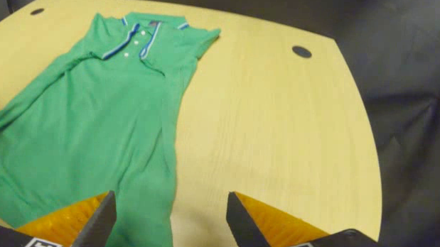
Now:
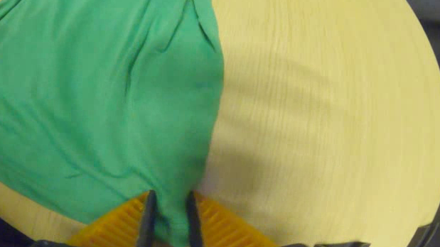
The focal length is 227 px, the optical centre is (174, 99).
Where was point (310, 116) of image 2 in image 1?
hidden
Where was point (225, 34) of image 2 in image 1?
[182, 161]
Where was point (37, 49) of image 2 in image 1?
[53, 158]
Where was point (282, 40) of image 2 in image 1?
[223, 163]
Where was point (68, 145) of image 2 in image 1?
hidden
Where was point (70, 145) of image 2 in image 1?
hidden
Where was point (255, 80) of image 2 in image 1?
[198, 194]
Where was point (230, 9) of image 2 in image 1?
[189, 139]
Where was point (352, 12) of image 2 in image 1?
[293, 124]
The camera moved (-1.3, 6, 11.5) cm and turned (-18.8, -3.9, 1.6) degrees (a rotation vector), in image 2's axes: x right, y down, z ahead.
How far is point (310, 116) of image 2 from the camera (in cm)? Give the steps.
Match in image 1: hidden, so can't triangulate
Depth by eye ≈ 15.5 cm
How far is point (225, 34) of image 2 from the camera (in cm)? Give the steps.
Match in image 1: (182, 161)
Lens distortion: too large to triangulate
Depth by eye ≈ 19.0 cm
